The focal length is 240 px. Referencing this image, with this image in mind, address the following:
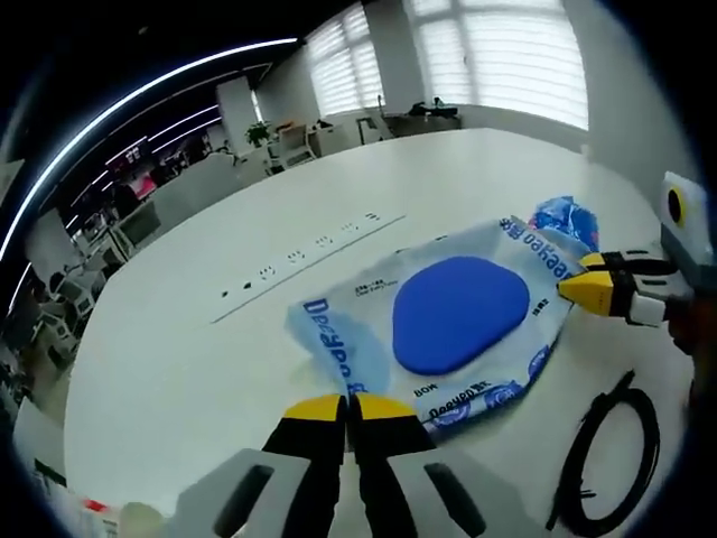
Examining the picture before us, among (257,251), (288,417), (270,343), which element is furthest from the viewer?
(257,251)

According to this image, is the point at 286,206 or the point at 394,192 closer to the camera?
the point at 394,192

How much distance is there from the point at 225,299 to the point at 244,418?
0.526ft

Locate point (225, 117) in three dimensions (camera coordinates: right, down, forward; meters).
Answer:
(-2.892, -3.800, 3.760)

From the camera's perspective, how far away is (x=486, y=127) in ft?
5.043

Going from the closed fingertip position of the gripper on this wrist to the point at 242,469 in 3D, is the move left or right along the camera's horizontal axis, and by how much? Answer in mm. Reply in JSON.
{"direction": "left", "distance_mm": 29}

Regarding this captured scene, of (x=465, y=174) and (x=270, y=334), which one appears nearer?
(x=270, y=334)

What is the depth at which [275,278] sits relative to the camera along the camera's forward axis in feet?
0.901

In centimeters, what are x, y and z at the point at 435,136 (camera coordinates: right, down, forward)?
(38.7, -71.1, 91.9)

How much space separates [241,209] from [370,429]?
592 millimetres

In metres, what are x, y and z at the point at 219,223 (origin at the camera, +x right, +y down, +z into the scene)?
(-0.326, -0.150, 0.494)

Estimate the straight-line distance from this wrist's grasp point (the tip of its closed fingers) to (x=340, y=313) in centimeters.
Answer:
4.4

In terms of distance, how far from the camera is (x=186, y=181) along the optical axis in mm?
944

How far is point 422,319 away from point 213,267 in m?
0.332

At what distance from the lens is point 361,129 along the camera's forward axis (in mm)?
2522

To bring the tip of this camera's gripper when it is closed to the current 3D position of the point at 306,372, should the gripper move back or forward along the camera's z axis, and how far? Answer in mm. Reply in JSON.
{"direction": "forward", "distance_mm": 51}

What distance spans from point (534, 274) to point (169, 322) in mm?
414

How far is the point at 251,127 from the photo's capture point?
2.618 meters

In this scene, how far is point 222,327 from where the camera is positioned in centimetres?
22.8

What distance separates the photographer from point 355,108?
2862 mm

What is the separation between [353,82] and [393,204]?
359.5cm

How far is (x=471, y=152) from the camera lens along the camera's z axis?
606 mm

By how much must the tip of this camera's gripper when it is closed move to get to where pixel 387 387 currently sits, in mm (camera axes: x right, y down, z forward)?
(21, 7, 0)

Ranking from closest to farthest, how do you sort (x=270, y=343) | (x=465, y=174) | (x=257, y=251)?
(x=270, y=343), (x=257, y=251), (x=465, y=174)

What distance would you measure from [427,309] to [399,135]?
2.680 m

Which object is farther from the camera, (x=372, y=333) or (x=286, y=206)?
(x=286, y=206)

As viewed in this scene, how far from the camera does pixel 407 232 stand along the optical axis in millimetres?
296
